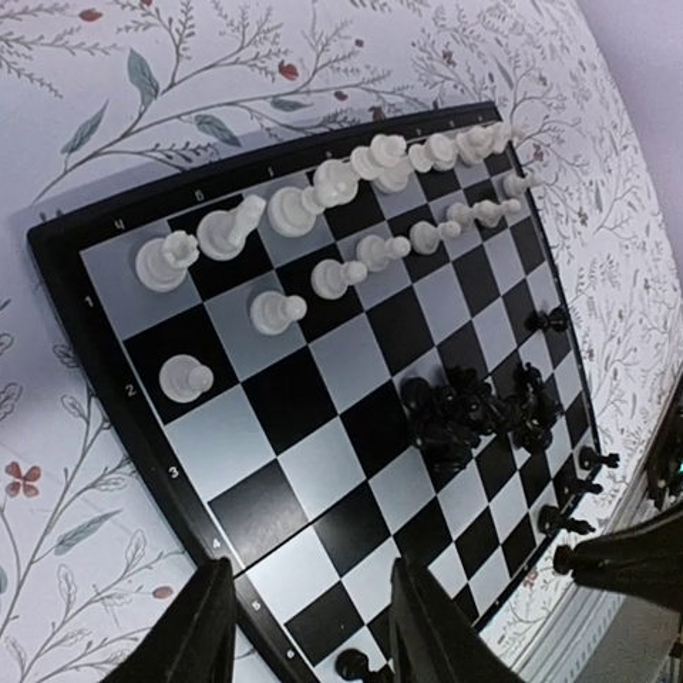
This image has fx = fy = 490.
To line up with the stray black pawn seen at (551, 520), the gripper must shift right.
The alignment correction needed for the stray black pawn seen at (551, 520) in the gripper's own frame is 15.0 centimeters right and 13.2 centimeters down.
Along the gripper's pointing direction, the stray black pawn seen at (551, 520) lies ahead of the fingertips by 12.8 centimeters.
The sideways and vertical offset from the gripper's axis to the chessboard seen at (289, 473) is 0.9 centimeters left and 3.7 centimeters down.
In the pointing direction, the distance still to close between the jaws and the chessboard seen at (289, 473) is 7.7 centimeters.
